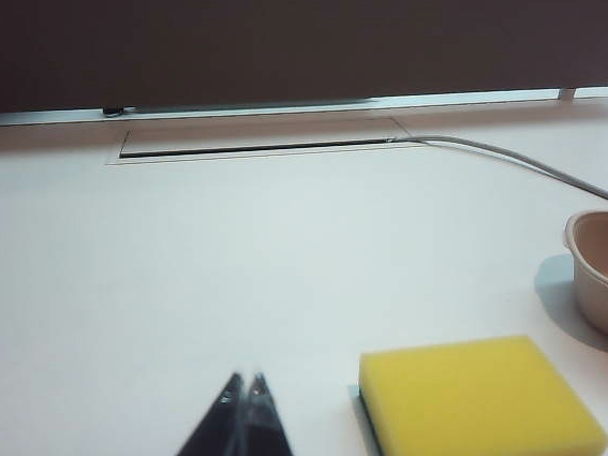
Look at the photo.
[request] Given the wrist camera frame, should the end effector be moved up or down to point directly at the yellow cleaning sponge at pixel (488,397)?
[reply] Down.
[request] tcp to the yellow cleaning sponge at pixel (488,397) along the approach axis, how far
Roughly is fine.
[reply] 104 mm.
[request] To grab the yellow cleaning sponge at pixel (488,397), do I steer left or right?
[reply] Right.
